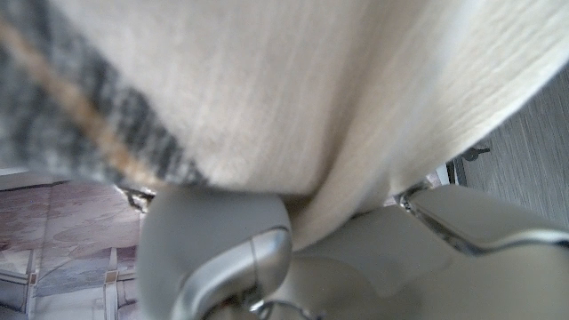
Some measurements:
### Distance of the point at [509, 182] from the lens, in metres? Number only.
1.149

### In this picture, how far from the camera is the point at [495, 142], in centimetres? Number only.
121.7

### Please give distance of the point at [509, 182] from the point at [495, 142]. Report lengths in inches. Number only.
9.2

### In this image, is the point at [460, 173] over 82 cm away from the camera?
Yes.

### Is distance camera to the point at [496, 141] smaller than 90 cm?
No.

